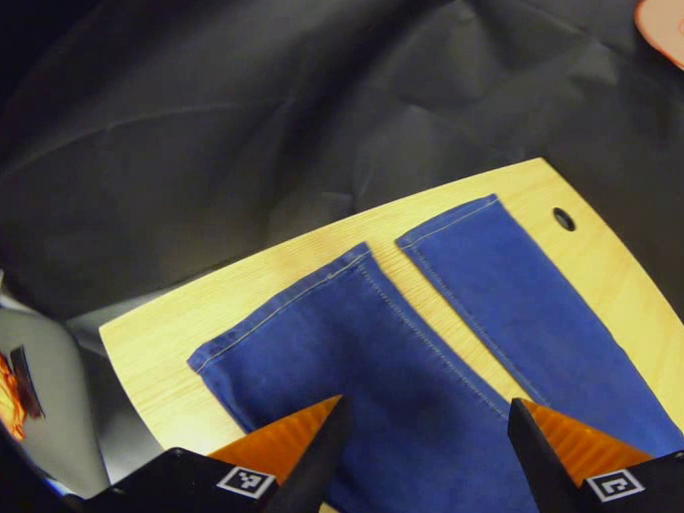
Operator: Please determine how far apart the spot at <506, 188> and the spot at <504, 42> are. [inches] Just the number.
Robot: 15.8
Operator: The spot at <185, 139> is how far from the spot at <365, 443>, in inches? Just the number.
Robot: 23.6
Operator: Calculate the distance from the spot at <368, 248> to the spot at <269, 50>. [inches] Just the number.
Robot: 16.8
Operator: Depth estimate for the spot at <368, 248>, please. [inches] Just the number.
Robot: 12.3
